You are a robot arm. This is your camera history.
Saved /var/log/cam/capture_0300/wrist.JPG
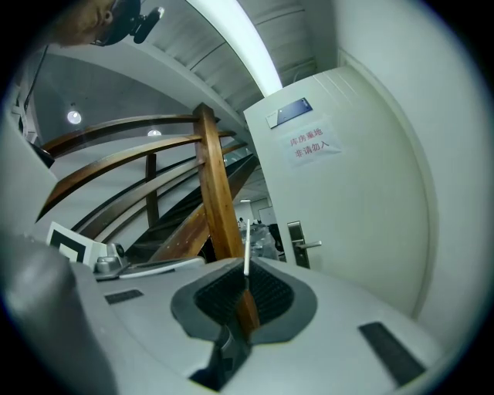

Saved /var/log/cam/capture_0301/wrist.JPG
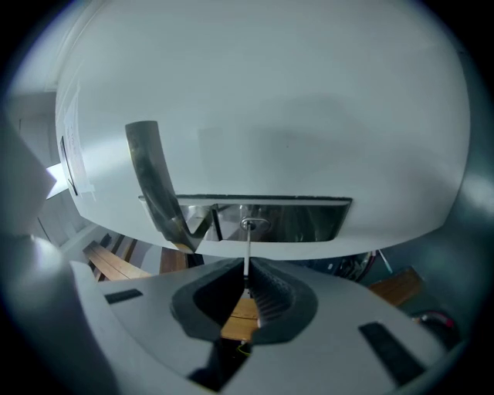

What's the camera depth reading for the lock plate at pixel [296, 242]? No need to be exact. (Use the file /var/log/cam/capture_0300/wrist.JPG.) 57 cm
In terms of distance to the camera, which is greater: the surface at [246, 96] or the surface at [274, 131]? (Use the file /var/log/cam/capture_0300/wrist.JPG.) the surface at [246, 96]
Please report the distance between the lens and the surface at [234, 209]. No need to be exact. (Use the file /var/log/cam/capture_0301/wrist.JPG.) 14 cm
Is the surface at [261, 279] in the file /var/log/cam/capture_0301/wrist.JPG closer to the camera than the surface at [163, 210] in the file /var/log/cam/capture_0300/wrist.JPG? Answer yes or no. yes
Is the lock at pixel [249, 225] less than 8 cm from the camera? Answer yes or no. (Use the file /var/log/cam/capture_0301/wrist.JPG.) no
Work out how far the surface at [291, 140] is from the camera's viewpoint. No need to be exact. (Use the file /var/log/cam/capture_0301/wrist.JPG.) 11 cm
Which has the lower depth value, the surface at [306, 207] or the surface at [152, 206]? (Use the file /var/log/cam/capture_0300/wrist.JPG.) the surface at [306, 207]
